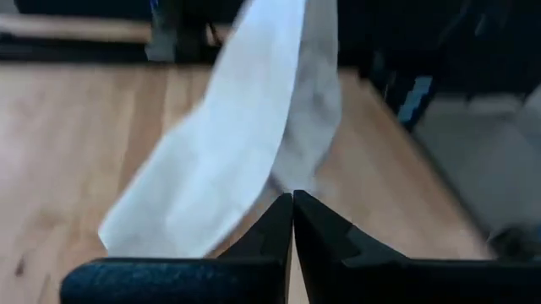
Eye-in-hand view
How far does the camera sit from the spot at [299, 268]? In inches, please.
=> 11.8 in
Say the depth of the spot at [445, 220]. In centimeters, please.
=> 37.2 cm
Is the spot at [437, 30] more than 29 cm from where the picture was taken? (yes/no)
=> Yes
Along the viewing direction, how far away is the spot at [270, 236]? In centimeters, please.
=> 6.7 cm
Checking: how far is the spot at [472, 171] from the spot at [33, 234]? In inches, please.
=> 74.5 in
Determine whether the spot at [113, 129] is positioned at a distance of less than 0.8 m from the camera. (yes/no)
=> Yes
